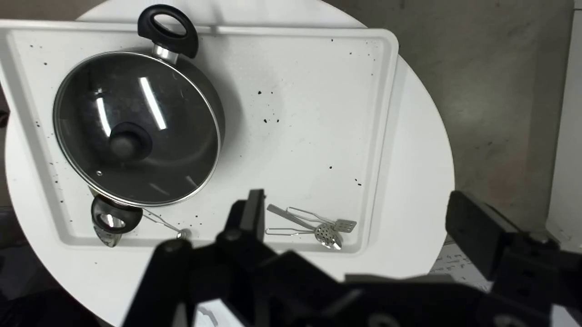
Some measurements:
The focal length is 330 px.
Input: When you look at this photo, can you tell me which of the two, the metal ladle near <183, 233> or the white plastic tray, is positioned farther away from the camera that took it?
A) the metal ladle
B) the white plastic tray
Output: A) the metal ladle
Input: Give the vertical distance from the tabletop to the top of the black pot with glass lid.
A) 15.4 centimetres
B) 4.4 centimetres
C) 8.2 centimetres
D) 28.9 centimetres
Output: A) 15.4 centimetres
